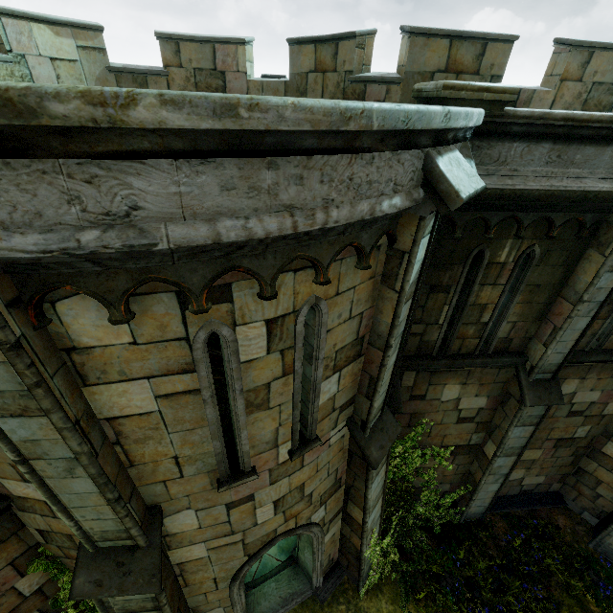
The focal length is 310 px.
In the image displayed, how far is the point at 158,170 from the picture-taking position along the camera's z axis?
67.8 inches

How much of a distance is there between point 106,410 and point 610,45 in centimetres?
1153

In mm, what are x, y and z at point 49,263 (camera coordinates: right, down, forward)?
(-1656, -274, 1974)

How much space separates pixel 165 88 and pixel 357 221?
372 inches

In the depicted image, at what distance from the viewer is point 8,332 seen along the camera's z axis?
197cm

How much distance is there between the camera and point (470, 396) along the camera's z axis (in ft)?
24.1

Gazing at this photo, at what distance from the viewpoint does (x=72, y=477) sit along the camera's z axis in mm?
2920

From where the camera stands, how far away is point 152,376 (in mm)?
2816

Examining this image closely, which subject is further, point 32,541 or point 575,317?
point 575,317

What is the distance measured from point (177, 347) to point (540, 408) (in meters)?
7.98

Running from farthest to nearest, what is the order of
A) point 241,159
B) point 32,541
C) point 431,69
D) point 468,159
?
1. point 431,69
2. point 32,541
3. point 468,159
4. point 241,159

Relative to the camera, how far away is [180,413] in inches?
124

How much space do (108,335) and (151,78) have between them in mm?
9360

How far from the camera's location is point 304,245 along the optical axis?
2.62m

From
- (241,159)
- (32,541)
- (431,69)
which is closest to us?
(241,159)

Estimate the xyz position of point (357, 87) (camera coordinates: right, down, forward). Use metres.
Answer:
(1.19, -5.10, 7.14)

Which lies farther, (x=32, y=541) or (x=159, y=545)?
(x=32, y=541)

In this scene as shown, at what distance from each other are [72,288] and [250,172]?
145cm

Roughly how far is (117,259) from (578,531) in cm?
1376

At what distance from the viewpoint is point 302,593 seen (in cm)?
762

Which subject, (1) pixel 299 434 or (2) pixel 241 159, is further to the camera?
(1) pixel 299 434

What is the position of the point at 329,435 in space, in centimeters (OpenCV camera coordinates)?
(38, 210, 501)

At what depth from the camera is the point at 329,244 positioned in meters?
2.78
